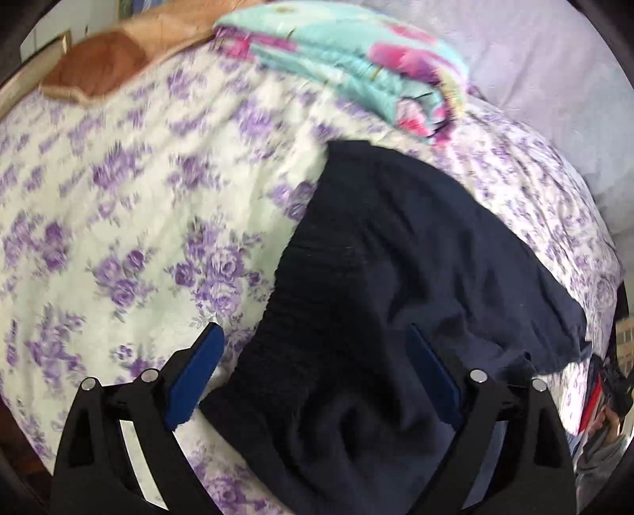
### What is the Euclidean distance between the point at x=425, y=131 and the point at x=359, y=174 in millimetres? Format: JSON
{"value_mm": 174}

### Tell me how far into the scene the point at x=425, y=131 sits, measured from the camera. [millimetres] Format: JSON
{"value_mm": 278}

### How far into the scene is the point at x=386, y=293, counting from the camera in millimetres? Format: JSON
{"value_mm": 156}

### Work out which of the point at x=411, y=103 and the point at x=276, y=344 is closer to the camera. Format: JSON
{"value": "point at x=276, y=344"}

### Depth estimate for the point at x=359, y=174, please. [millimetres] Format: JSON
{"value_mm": 202}

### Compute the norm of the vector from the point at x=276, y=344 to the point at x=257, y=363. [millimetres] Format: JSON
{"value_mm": 17}

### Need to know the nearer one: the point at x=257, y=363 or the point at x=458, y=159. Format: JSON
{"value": "point at x=257, y=363"}

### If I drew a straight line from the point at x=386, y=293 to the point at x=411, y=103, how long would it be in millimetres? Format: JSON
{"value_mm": 266}

